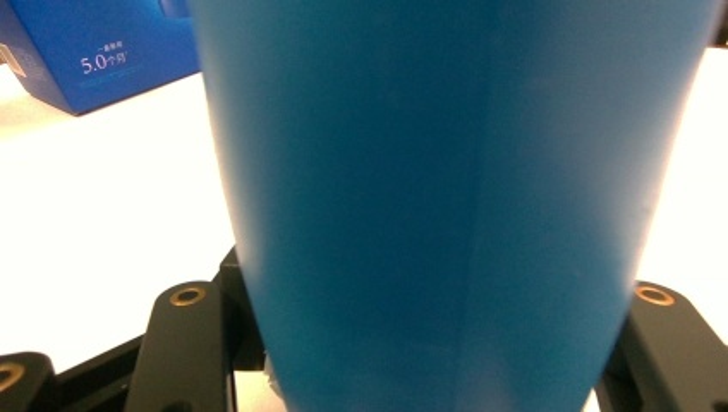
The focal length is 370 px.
What's the as-the-crow-flies distance from point <107, 153> to point <725, 256>? Use inches.
12.2 in
Pick the farther one: point <428, 385> or point <682, 236>.
point <682, 236>
Which is closer: point <107, 153>, point <725, 256>?
point <725, 256>
Is point <218, 328> farther from the camera than point <78, 349>, or is it the other way around?
point <78, 349>
Please determine how far apart point <218, 328> and point <78, 349> are. Use inches.
3.3 in
Tell me how far into the scene point <550, 81> sits, measured from the camera. Use inches.
1.4 in
